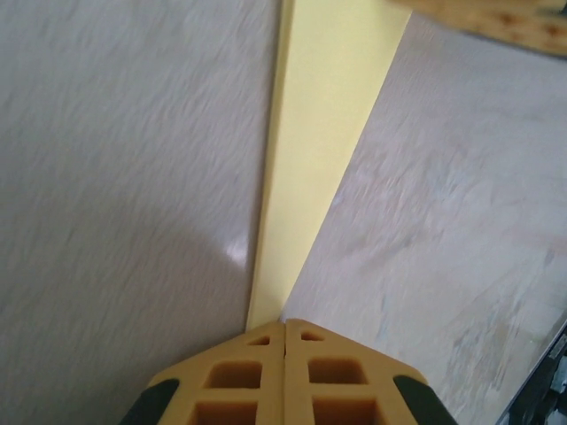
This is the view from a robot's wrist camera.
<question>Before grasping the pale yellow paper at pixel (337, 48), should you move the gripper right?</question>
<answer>yes</answer>
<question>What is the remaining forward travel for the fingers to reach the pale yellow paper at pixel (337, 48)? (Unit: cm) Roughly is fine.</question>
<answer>Looks like 2 cm.</answer>
